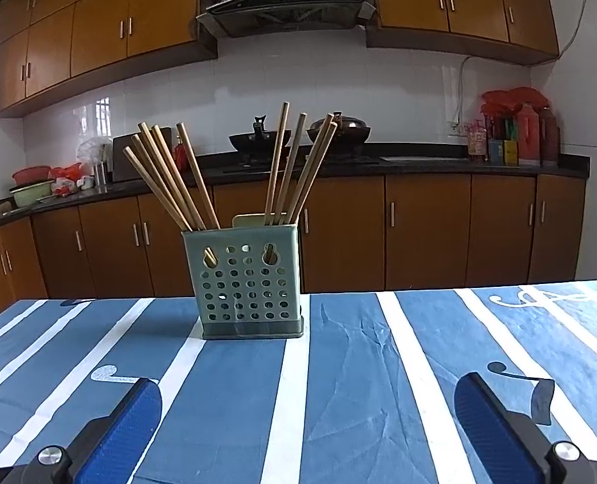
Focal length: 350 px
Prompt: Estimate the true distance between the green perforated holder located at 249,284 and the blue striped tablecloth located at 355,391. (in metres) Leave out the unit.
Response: 0.17

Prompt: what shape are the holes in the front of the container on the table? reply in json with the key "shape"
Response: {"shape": "round"}

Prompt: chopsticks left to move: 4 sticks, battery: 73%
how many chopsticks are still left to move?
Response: 4 sticks

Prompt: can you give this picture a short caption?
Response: chopsticks in a holder on a kitchen table

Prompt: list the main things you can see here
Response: chopsticks, green holder, striped tablecloth, wooden cabinets, pans, range hood

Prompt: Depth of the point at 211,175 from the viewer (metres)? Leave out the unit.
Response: 1.57

